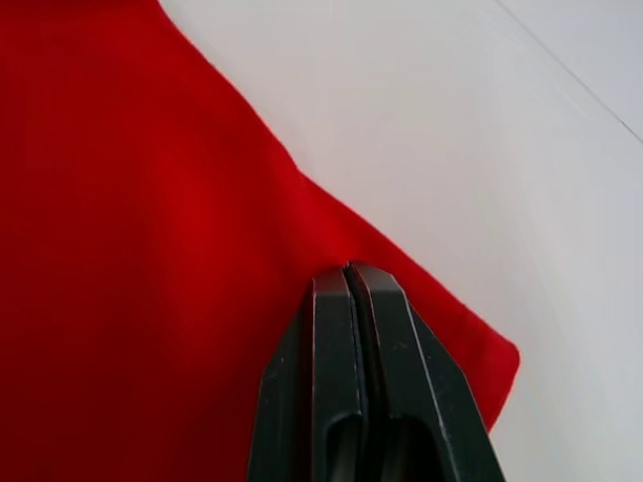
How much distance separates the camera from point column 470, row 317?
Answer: 0.104 meters, roughly.
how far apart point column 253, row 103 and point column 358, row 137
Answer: 0.032 meters
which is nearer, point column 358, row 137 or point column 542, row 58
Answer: Pretty sure it's point column 358, row 137.
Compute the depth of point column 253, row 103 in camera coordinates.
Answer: Around 0.110 meters.
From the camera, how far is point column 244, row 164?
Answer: Around 0.104 meters.
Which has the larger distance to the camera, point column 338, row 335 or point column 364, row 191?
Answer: I think point column 364, row 191.
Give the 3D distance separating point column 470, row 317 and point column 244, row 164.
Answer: roughly 0.069 meters
